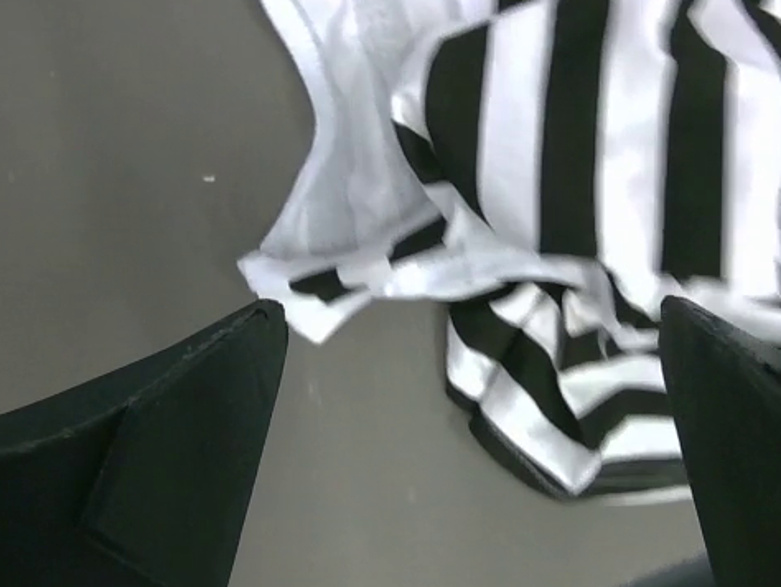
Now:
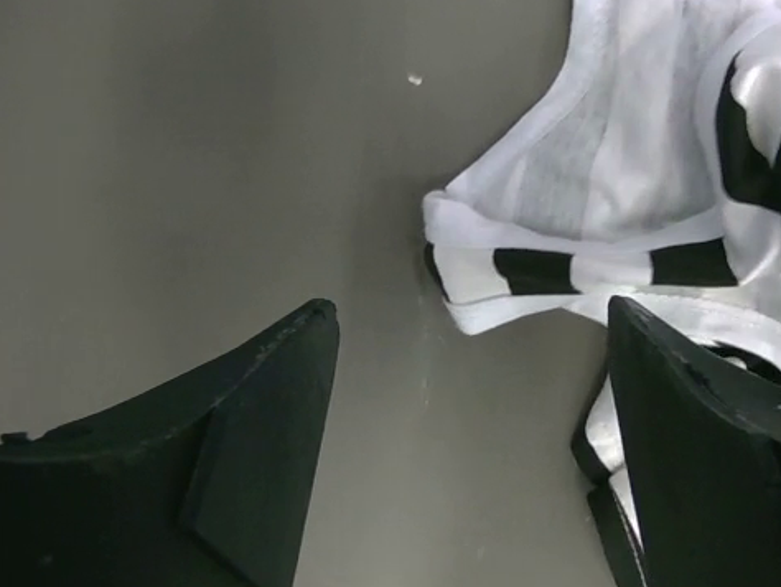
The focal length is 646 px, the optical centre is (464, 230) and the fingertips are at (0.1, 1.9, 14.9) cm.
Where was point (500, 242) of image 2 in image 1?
[293, 275]
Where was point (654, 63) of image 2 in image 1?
[364, 101]
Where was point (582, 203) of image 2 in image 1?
[351, 221]
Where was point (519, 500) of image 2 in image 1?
[422, 447]
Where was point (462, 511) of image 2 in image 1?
[381, 471]
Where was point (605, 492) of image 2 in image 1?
[479, 417]
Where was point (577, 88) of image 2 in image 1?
[328, 136]
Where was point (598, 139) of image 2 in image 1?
[349, 170]
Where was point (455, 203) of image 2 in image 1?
[258, 258]
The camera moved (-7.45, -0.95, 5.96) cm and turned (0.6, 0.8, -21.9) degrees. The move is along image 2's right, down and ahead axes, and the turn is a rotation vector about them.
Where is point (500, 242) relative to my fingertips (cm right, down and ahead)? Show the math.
Same point in image 1: (293, 275)
Lens distortion: small
Without the rotation = (293, 275) rotated by (-0.6, -0.8, 21.9) degrees = (278, 213)
Parallax in x = 278 − 500 = -222 px
Pixels from centre = 278 − 464 = -186 px
Depth = (focal length × move right − pixels from centre × move ahead) / parallax = (646 × (-7.45) − (-186) × 5.96) / (-222) = (-4812.7 − (-1108.56)) / (-222) = -3704.14 / (-222) = 16.7 cm
Right of the camera = (x − centre x) × depth / focal length = (500 − 464) × 16.7 / 646 = 0.9 cm
Down from the camera = (y − centre y) × depth / focal length = (242 − 230) × 16.7 / 646 = 0.3 cm
Offset = (right, down, depth) − fingertips = (0.9, 0.3, 16.7) − (0.1, 1.9, 14.9) = (0.8, -1.6, 1.8) cm
Between the fingers? no
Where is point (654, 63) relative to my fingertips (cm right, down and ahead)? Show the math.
Same point in image 1: (364, 101)
Lens distortion: small
Without the rotation = (364, 101) rotated by (-0.6, -0.8, 21.9) degrees = (409, 78)
Parallax in x = 409 − 654 = -245 px
Pixels from centre = 409 − 464 = -55 px
Depth = (focal length × move right − pixels from centre × move ahead) / parallax = (646 × (-7.45) − (-55) × 5.96) / (-245) = (-4812.7 − (-327.8)) / (-245) = -4484.9 / (-245) = 18.3 cm
Right of the camera = (x − centre x) × depth / focal length = (654 − 464) × 18.3 / 646 = 5.4 cm
Down from the camera = (y − centre y) × depth / focal length = (63 − 230) × 18.3 / 646 = -4.7 cm
Offset = (right, down, depth) − fingertips = (5.4, -4.7, 18.3) − (0.1, 1.9, 14.9) = (5.3, -6.6, 3.4) cm
Between the fingers? no
